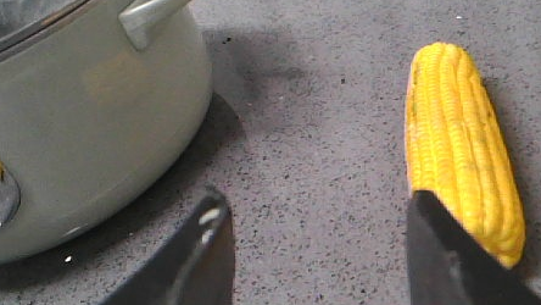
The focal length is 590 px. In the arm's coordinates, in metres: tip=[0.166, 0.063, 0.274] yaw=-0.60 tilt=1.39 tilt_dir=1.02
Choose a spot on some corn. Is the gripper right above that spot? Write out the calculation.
Corn: at (456, 153)
Going straight down, the gripper lands: below the image
Error right in the image ≈ 0.038 m
Error up in the image ≈ 0.135 m
Image right, in the arm's axes = (cos(yaw), sin(yaw)) = (cos(-0.60), sin(-0.60)) = (0.825, -0.565)
Image up, in the arm's axes = (-sin(yaw), cos(yaw)) = (0.565, 0.825)
Move = error right × image right + error up × image up = 0.038 × (0.825, -0.565) + 0.135 × (0.565, 0.825) = (0.108, 0.090) m
New position = tip + move = (0.166, 0.063) + (0.108, 0.090) = (0.274, 0.153) m
Distance to move = √(0.108² + 0.090²) = 0.141 m
Lined up (within 0.02 m)? 0.141 ≥ 0.02, so no
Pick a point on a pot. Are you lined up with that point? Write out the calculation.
Pot: at (66, 70)
Going straight down, the gripper lands: below the image
Error right in the image ≈ -0.147 m
Error up in the image ≈ 0.192 m
Image right, in the arm's axes = (cos(yaw), sin(yaw)) = (cos(-0.60), sin(-0.60)) = (0.825, -0.565)
Image up, in the arm's axes = (-sin(yaw), cos(yaw)) = (0.565, 0.825)
Move = error right × image right + error up × image up = -0.147 × (0.825, -0.565) + 0.192 × (0.565, 0.825) = (-0.013, 0.241) m
New position = tip + move = (0.166, 0.063) + (-0.013, 0.241) = (0.153, 0.304) m
Distance to move = √((-0.013)² + 0.241²) = 0.241 m
Lined up (within 0.02 m)? 0.241 ≥ 0.02, so no
